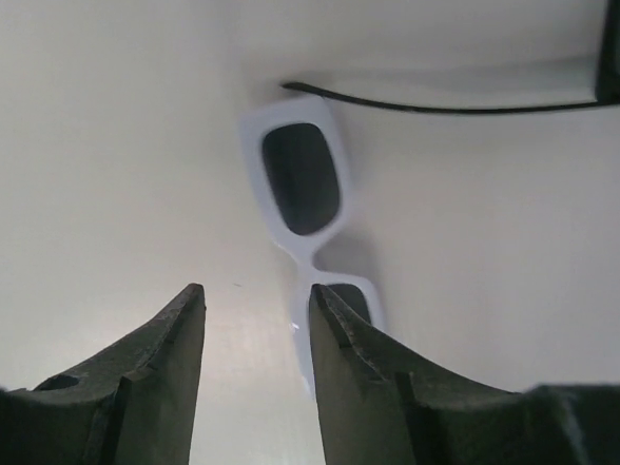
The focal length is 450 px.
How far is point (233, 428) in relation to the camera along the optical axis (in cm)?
25.6

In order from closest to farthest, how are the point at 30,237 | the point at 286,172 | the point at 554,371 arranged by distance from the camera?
1. the point at 286,172
2. the point at 30,237
3. the point at 554,371

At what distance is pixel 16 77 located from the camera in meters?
0.211

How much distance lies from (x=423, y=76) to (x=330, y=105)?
0.146ft

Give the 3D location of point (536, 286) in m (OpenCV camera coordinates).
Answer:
(0.113, 0.027, 0.242)

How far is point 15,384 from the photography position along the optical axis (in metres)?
0.246

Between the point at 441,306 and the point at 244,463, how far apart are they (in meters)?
0.146

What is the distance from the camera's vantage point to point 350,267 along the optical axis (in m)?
0.237

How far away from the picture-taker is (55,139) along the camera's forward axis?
0.218 metres

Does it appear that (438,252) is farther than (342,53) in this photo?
Yes

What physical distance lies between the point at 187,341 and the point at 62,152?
0.165 meters

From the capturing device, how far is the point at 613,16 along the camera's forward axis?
0.688 feet

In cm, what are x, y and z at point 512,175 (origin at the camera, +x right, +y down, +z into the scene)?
(9.6, -2.7, 22.9)

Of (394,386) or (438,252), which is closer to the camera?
(394,386)

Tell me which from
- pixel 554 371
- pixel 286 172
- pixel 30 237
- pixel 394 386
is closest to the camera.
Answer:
pixel 394 386

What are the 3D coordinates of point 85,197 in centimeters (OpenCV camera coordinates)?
(-11.7, -1.8, 22.5)

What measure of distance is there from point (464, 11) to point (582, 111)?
2.84 inches

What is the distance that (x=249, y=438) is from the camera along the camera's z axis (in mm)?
258

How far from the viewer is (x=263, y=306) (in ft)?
0.788

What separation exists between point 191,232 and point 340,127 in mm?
91

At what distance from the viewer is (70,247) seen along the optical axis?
230 mm

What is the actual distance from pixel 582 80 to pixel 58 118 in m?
0.250

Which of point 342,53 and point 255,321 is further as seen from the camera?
point 255,321
